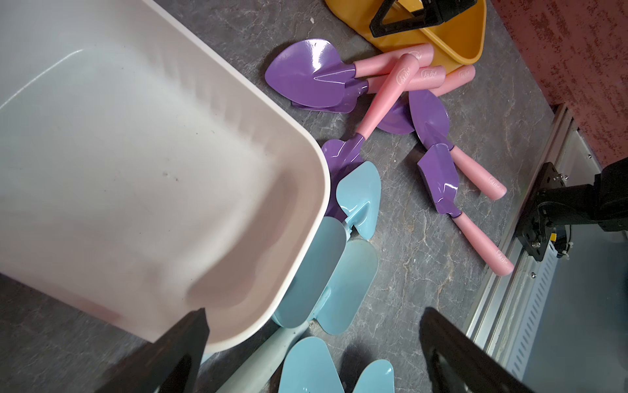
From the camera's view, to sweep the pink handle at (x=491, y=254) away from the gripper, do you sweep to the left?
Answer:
no
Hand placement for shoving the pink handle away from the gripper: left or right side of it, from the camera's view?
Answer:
left
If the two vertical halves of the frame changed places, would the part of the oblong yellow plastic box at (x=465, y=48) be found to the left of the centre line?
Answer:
yes
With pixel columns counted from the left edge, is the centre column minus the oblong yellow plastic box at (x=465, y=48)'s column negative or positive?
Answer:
negative
